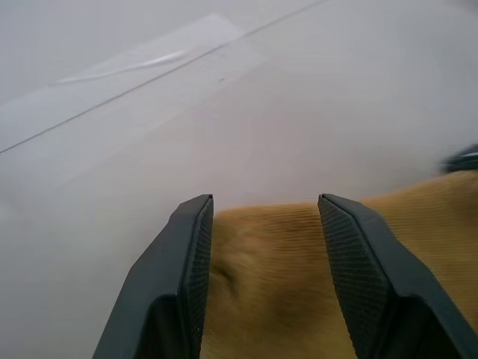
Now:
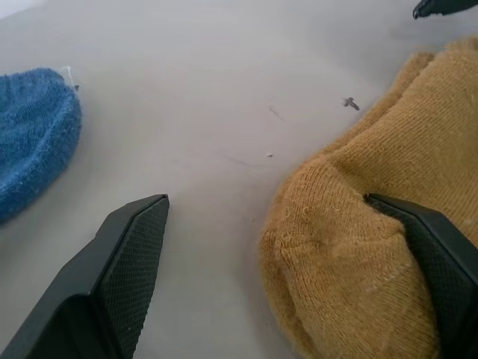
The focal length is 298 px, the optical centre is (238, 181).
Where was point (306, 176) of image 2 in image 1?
moved
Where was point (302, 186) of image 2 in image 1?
moved
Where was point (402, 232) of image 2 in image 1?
moved
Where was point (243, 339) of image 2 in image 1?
out of view
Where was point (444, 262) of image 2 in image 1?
on the gripper
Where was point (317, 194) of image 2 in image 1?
moved
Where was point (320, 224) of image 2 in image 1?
moved
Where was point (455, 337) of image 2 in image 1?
on the gripper
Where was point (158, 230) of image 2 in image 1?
on the gripper
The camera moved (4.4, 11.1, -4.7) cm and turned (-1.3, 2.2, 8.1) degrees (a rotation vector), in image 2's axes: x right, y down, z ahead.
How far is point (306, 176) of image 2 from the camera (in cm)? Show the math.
Match in image 1: it moved, so can't triangulate
Estimated depth ~ 9.6 cm
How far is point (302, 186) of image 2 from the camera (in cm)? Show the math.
Match in image 1: it moved, so can't triangulate
Estimated depth ~ 9.3 cm
